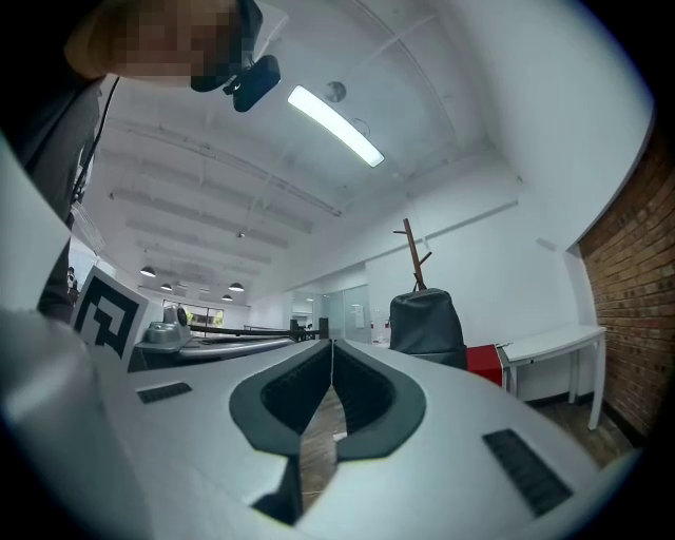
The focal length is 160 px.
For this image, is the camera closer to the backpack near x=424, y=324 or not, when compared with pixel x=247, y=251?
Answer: yes
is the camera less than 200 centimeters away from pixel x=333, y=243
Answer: no
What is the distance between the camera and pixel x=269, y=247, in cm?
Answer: 473 centimeters
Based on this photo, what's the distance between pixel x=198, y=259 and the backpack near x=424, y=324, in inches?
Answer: 260 inches
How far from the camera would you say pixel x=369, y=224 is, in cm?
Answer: 265 centimeters
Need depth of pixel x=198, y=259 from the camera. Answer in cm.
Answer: 466 centimeters
